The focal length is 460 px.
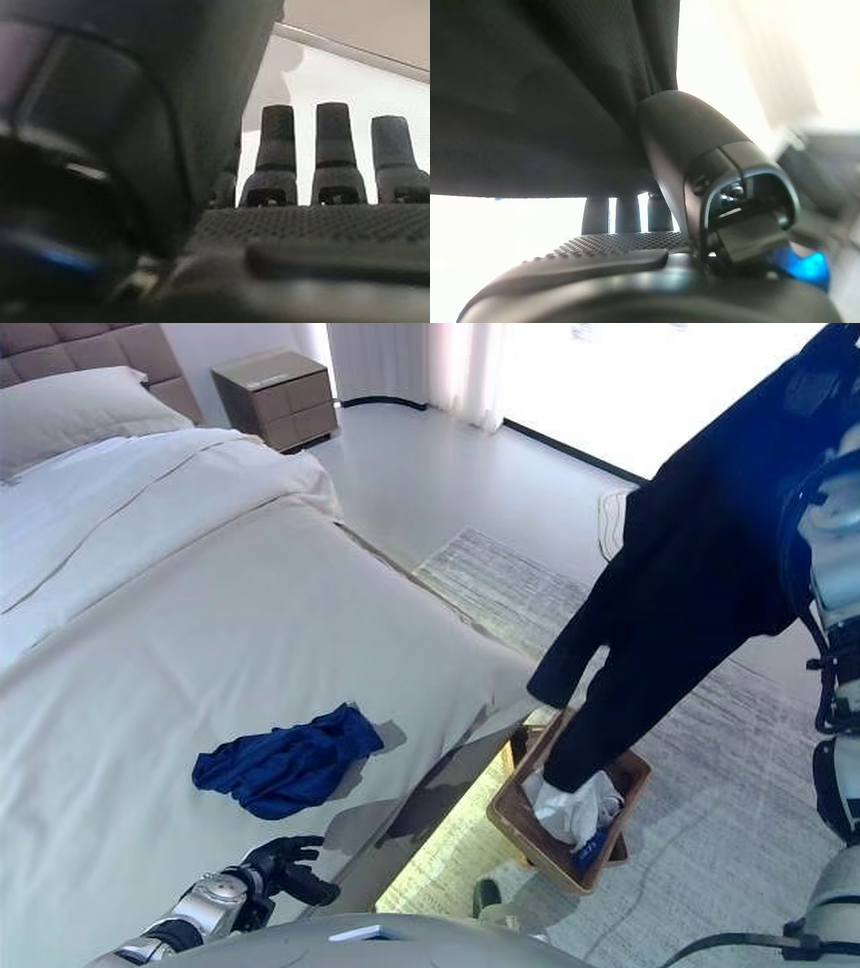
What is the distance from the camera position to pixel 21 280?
2.21 inches

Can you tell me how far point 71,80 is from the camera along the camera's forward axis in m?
0.052

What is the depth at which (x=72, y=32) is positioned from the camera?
0.052 metres

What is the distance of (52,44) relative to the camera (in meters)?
0.053

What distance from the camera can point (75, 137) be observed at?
51mm

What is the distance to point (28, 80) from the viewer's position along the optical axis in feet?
0.171
